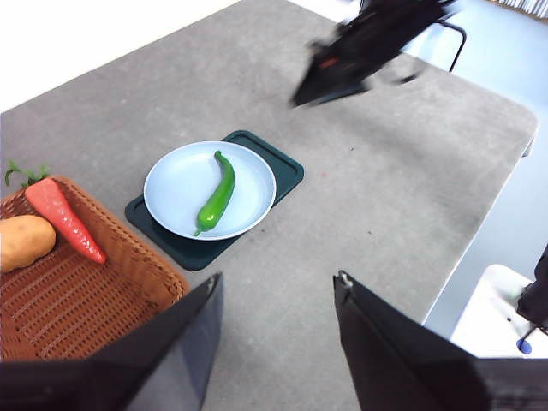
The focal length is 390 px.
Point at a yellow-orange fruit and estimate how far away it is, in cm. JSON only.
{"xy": [25, 242], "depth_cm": 48.4}
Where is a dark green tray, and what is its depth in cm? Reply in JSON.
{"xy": [278, 167], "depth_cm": 67.1}
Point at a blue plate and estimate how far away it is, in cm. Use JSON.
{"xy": [172, 183], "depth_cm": 63.2}
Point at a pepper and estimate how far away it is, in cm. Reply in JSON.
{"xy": [216, 195], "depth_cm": 60.1}
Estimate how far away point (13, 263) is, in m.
0.486
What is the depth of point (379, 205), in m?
0.641
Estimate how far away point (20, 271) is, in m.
0.511
